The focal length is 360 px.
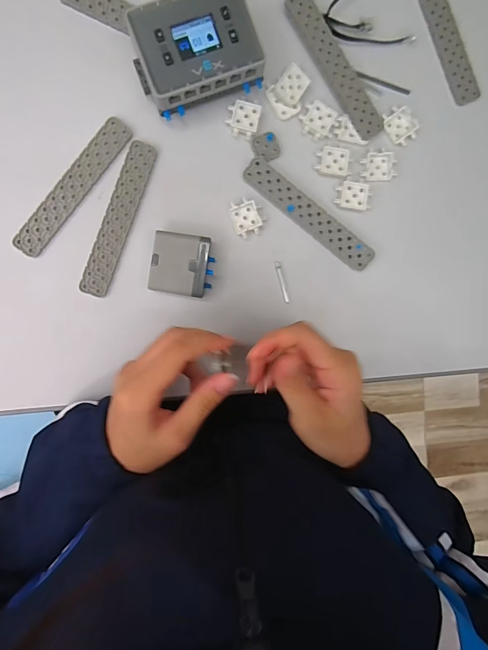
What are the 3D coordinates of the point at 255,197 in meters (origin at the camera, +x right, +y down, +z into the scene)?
(0.011, -0.123, 0.339)

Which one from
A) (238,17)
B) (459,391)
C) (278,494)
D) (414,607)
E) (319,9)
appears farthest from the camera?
(459,391)

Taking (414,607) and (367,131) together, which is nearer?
(414,607)

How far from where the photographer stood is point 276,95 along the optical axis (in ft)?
1.062

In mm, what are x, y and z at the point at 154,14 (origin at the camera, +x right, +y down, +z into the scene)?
(-73, -253, 274)

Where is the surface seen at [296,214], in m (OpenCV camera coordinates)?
(0.051, -0.107, 0.342)

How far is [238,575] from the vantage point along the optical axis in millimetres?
183

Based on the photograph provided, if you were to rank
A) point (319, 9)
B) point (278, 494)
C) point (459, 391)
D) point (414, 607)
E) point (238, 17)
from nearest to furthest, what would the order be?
point (414, 607) → point (278, 494) → point (238, 17) → point (319, 9) → point (459, 391)

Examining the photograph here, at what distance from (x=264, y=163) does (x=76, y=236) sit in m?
0.189

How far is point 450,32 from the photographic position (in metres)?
0.338

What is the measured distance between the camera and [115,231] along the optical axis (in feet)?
1.083

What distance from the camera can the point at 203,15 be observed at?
28.0 cm

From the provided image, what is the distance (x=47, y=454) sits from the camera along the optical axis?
314 mm

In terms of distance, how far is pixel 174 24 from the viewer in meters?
0.278

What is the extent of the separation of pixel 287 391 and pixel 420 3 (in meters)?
0.396

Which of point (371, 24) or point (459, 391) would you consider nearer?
point (371, 24)

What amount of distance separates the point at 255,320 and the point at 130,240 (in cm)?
14.2

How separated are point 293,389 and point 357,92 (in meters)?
0.289

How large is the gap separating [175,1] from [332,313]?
0.305 m

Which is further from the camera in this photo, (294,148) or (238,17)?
(294,148)

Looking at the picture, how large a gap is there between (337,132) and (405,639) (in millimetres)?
373

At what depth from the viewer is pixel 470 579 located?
1.017ft

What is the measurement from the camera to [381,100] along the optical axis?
1.128ft
